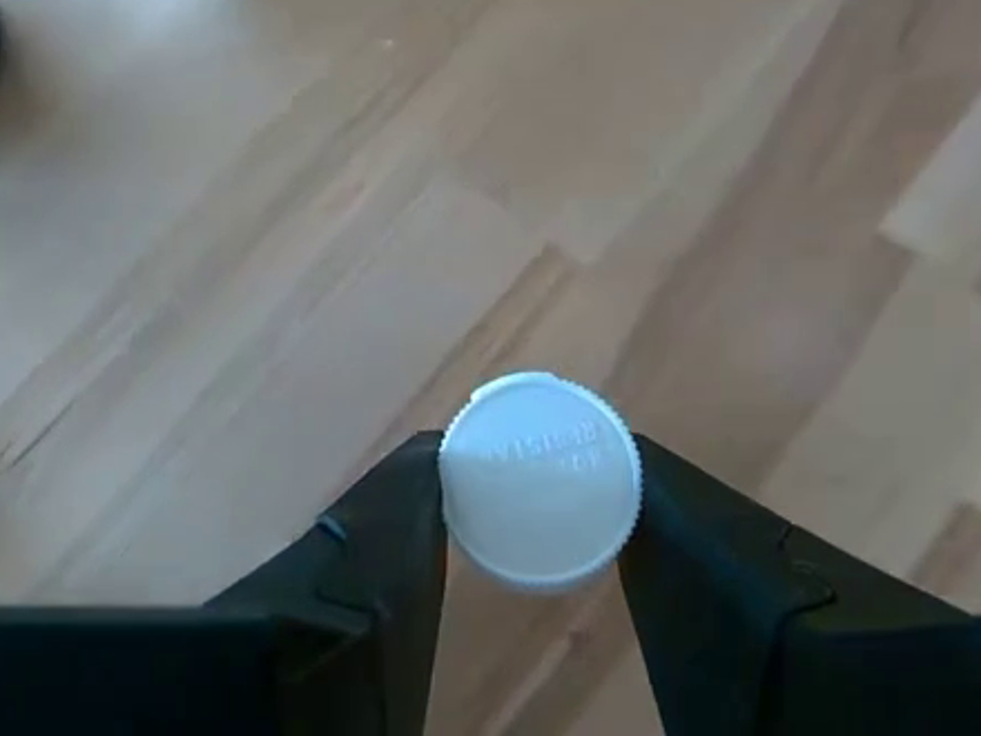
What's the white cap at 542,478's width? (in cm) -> My estimate is 2.6cm.
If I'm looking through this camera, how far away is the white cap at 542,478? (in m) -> That's 0.090m.
